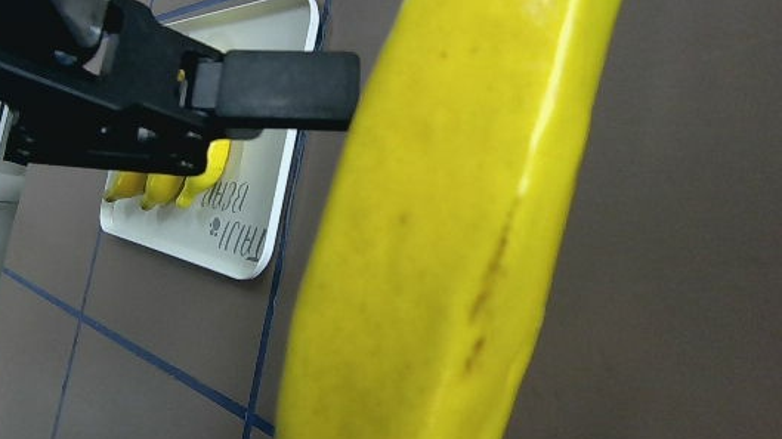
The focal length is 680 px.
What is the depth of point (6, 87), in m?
0.194
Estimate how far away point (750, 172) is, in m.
0.314
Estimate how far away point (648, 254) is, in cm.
34.1
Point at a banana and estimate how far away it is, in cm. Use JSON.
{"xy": [425, 287], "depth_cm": 10.8}
